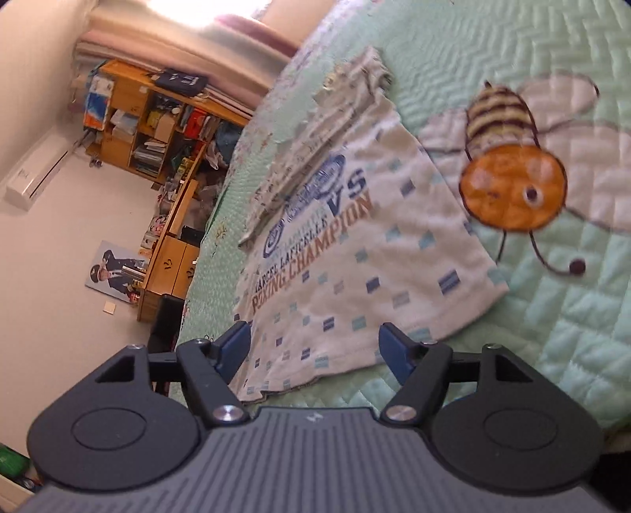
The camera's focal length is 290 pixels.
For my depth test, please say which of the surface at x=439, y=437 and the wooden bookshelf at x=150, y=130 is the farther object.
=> The farther one is the wooden bookshelf at x=150, y=130.
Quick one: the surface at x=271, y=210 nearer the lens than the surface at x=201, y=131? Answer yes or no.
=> yes
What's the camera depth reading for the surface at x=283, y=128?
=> It's roughly 69.9 centimetres from the lens.
